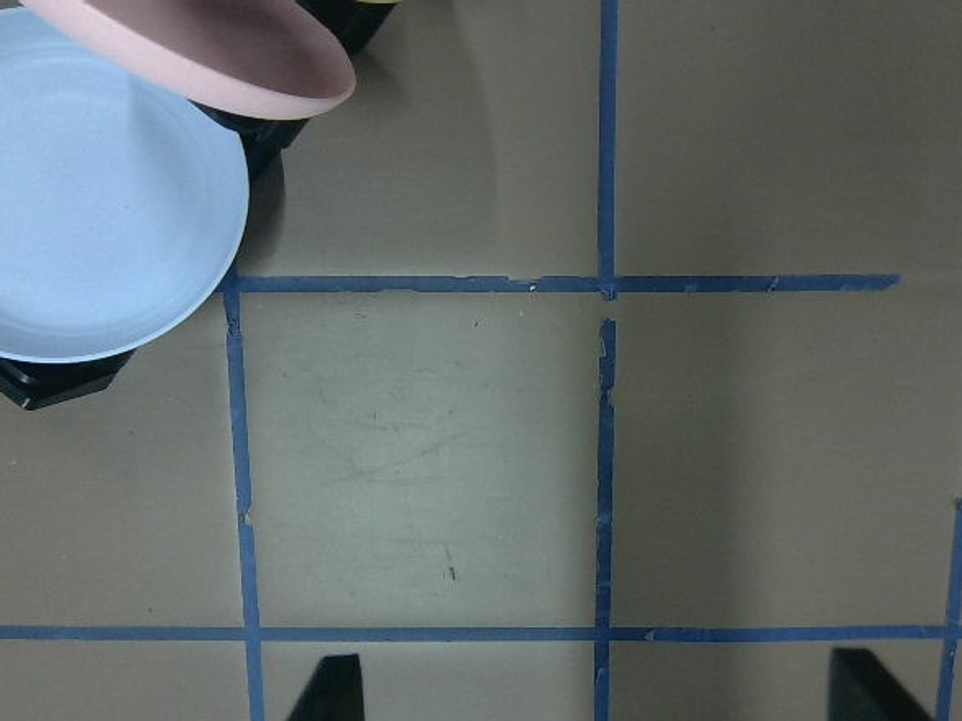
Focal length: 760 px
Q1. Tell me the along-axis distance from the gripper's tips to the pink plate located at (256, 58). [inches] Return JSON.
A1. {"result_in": 9.3}

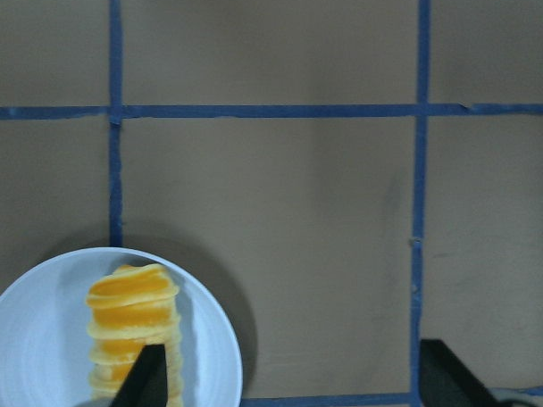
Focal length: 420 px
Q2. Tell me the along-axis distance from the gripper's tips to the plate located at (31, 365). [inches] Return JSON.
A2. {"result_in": 6.2}

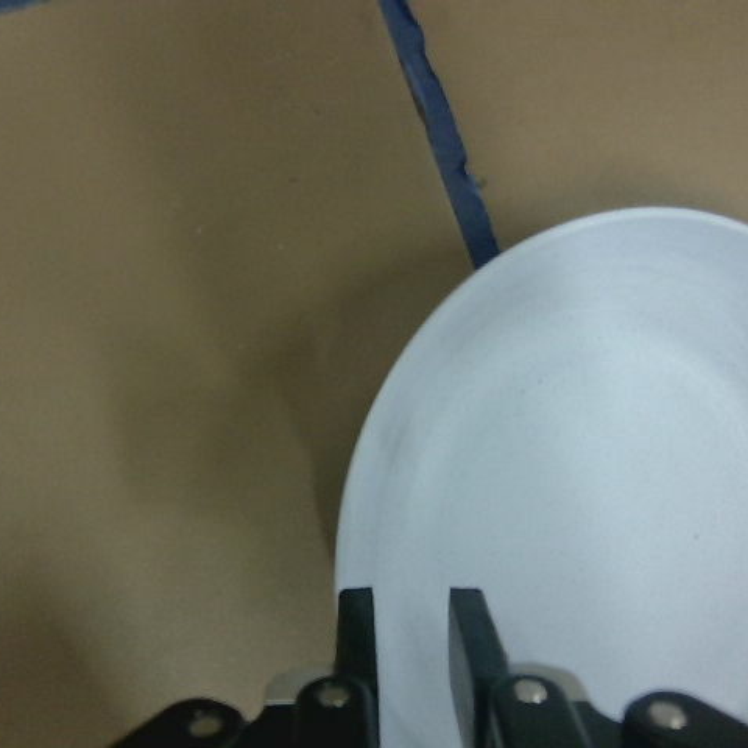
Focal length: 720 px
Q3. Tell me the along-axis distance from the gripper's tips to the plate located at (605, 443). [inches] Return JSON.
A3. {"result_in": 3.0}

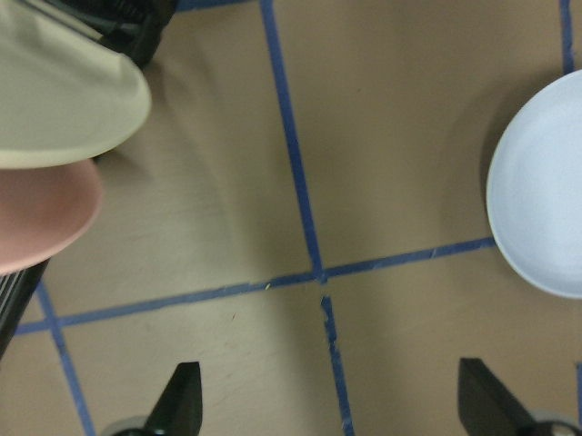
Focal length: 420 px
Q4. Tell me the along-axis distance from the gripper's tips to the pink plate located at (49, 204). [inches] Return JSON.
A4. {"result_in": 4.7}

